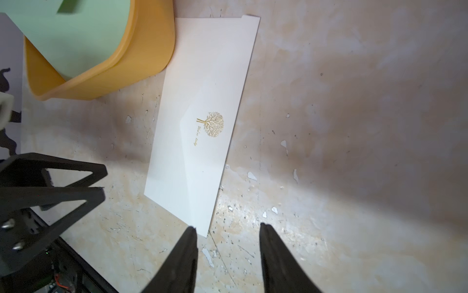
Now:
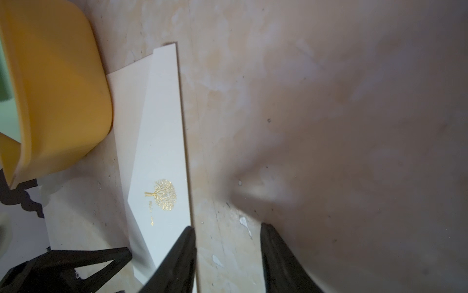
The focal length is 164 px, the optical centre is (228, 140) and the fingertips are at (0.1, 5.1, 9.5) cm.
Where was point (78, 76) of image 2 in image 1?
[162, 10]
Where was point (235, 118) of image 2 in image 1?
[295, 70]
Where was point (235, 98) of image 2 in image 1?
[299, 56]
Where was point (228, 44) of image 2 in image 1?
[303, 20]
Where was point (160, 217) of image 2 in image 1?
[204, 140]
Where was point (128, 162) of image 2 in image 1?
[184, 96]
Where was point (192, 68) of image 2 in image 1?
[268, 30]
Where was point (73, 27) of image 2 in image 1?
out of view
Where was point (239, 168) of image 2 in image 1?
[290, 105]
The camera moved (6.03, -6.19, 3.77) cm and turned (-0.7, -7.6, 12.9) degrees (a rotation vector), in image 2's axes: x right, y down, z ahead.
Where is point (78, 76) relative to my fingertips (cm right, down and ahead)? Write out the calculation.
Same point in image 1: (162, 10)
Lens distortion: small
Corrected for the turn = (162, 10) rotated by (0.7, 7.6, -12.9) degrees = (160, 29)
Disparity in x = 160 − 78 = 82 px
Pixels from centre = 160 − 228 = -68 px
Depth = (focal length × move right − pixels from centre × move ahead) ÷ disparity = (164 × 6.03 − (-68) × 3.77) ÷ 82 = (988.92 − (-256.36)) ÷ 82 = 1245.28 ÷ 82 = 15.2 cm
Right of the camera ≈ -14.0 cm
Down from the camera ≈ -5.5 cm
From the fingertips = (right, down, depth) − fingertips = (-14.0, -5.5, 15.2) − (0.1, 5.1, 9.5) = (-14.1, -10.6, 5.7) cm
Between the fingers? no
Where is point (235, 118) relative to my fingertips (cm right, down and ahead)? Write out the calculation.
Same point in image 1: (295, 70)
Lens distortion: small
Corrected for the turn = (295, 70) rotated by (0.7, 7.6, -12.9) degrees = (303, 47)
Disparity in y = 47 − 118 = -71 px
Pixels from centre = 47 − 140 = -93 px
Depth = (focal length × move down − pixels from centre × move ahead) ÷ disparity = (164 × (-6.19) − (-93) × 3.77) ÷ (-71) = (-1015.16 − (-350.61)) ÷ (-71) = -664.55 ÷ (-71) = 9.4 cm
Right of the camera = (x − centre x) × depth ÷ focal length = (235 − 228) × 9.4 ÷ 164 = 0.4 cm
Down from the camera = (y − centre y) × depth ÷ focal length = (118 − 140) × 9.4 ÷ 164 = -1.3 cm
From the fingertips = (right, down, depth) − fingertips = (0.4, -1.3, 9.4) − (0.1, 5.1, 9.5) = (0.3, -6.4, -0.1) cm
Between the fingers? no
